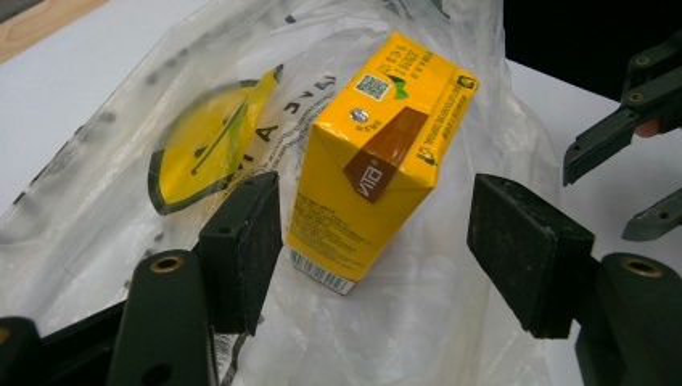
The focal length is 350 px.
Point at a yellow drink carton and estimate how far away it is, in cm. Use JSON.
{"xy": [385, 127], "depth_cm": 10.8}
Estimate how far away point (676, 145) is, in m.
0.322
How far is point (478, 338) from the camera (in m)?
0.190
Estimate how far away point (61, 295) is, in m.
0.160
